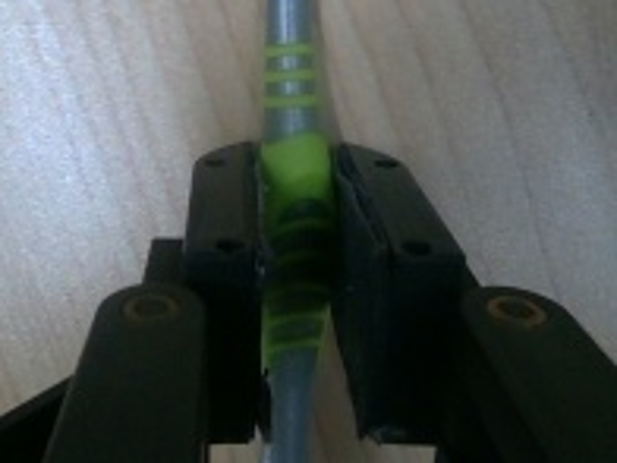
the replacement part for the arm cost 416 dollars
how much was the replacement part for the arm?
it cost 416 dollars.
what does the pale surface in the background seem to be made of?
light wood, or a wood-look finish
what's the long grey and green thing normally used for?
it looks like a toothbrush, so it's for cleaning your teeth.
please estimate depth for the toothbrush near 288,80
Measure in cm. Roughly is fine. Answer in a sentence.
The toothbrush near 288,80 has a depth from the camera of 10 cm.
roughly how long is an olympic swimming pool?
an olympic pool is 50 metres long.
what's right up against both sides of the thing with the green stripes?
the black gripper fingers
What is the distance between the camera and the spot at pixel 39,58? Measure in cm. Roughly is fine. Answer in a sentence.
Measured from the camera, the spot at pixel 39,58 is 10 cm away.
